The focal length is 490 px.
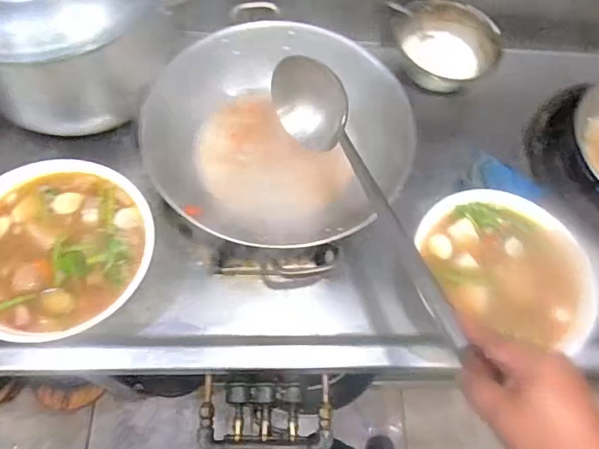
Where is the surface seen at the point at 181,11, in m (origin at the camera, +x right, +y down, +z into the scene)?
(-0.158, -0.286, 0.648)

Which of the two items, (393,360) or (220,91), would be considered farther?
(220,91)

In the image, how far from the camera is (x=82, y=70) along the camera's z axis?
0.63 m

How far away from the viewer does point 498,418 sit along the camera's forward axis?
0.36 meters

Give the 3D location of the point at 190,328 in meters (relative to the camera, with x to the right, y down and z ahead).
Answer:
(-0.148, 0.141, 0.674)

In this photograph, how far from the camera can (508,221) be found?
2.145 feet

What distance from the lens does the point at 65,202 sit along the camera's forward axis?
0.60 m

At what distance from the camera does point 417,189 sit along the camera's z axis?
2.666 ft

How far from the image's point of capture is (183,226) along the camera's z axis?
66.4cm

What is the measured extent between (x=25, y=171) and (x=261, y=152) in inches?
12.28

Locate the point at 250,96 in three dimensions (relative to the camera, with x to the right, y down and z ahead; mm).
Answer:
(-75, -198, 750)

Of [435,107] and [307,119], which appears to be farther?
[435,107]

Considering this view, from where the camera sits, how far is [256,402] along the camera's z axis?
25.84 inches

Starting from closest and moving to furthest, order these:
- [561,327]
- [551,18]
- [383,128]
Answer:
1. [561,327]
2. [383,128]
3. [551,18]

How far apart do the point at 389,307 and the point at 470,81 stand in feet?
1.40

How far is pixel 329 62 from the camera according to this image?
0.74 m

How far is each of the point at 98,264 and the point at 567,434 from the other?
49.2 centimetres

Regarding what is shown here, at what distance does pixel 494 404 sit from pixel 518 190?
0.46 m

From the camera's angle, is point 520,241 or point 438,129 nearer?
point 520,241

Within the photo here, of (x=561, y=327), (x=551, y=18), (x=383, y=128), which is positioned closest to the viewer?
(x=561, y=327)

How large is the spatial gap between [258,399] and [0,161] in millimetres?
508

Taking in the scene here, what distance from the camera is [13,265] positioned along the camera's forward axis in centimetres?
57.1

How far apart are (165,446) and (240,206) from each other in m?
0.92
